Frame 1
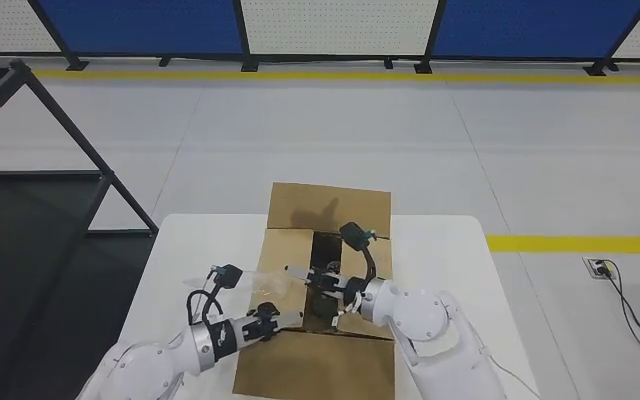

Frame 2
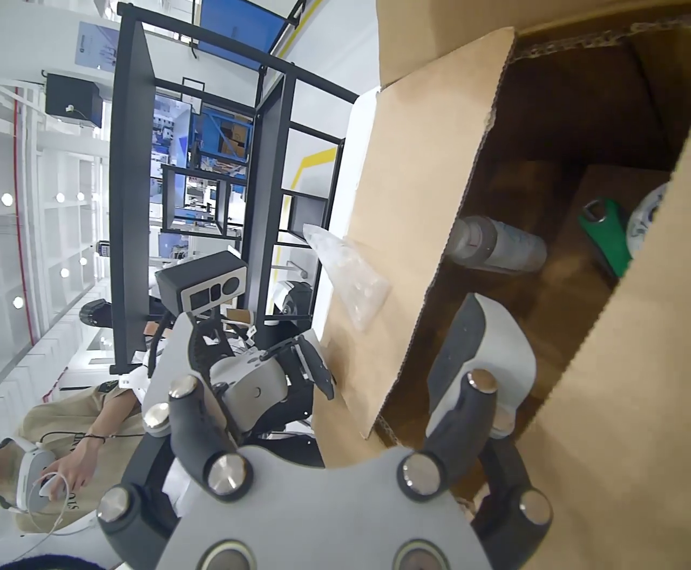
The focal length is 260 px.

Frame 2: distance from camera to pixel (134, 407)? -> 80.0 centimeters.
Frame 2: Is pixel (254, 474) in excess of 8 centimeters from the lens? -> Nope.
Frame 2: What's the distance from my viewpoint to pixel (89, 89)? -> 229.0 centimeters.
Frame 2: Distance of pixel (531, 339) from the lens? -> 23.7 centimeters.
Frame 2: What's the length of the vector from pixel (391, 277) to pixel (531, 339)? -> 16.2 centimeters.
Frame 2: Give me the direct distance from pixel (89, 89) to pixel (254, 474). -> 384.3 centimeters.
